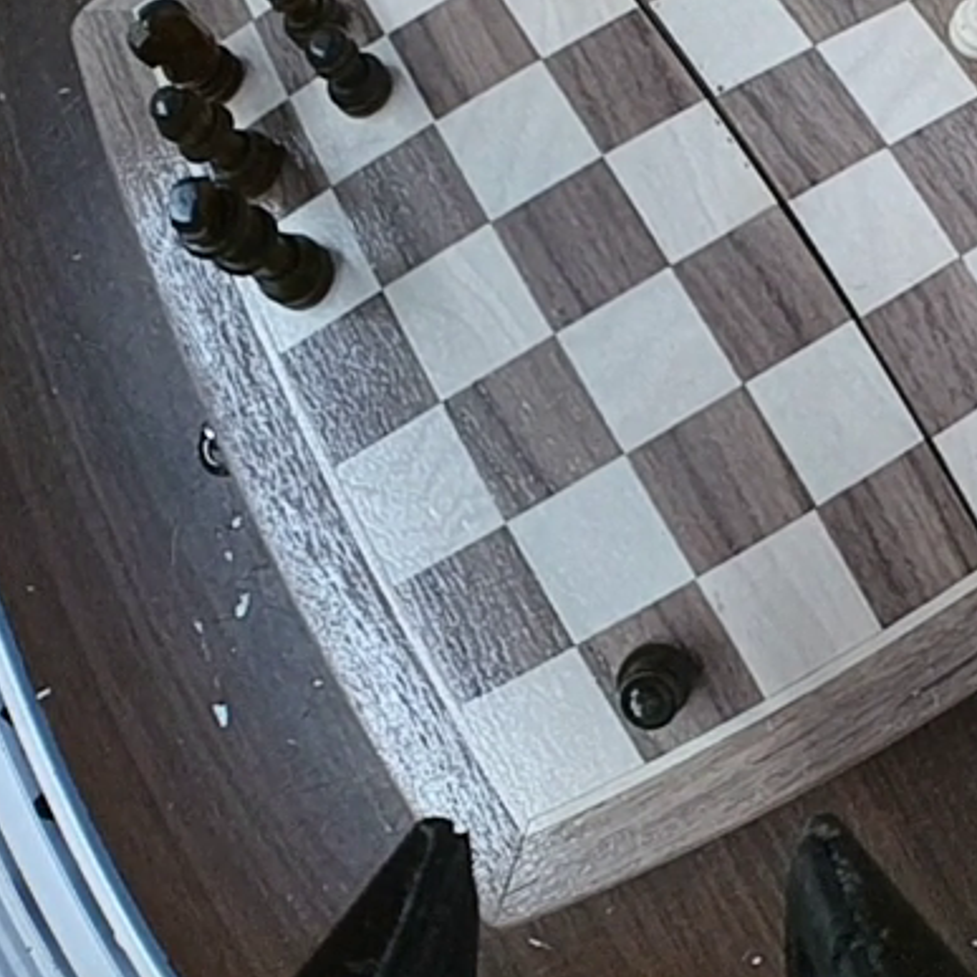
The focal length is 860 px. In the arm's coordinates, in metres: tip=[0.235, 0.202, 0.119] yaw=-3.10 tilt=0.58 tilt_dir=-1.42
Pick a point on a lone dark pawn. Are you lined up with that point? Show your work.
Lone dark pawn: at (655, 682)
Spot straight below the gripper: (648, 742)
Error right in the image: about 0.001 m
Error up in the image: about 0.011 m
Image right, in the arm's axes = (cos(yaw), sin(yaw)) = (cos(-3.10), sin(-3.10)) = (-0.999, -0.042)
Image up, in the arm's axes = (-sin(yaw), cos(yaw)) = (0.042, -0.999)
Move = error right * image right + error up * image up = 0.001 * (-0.999, -0.042) + 0.011 * (0.042, -0.999) = (-0.001, -0.011) m
New position = tip + move = (0.235, 0.202) + (-0.001, -0.011) = (0.234, 0.191) m
Distance to move = sqrt((-0.001)^2 + (-0.011)^2) = 0.011 m
Lined up (within 0.02 m)? 0.011 < 0.02, so yes
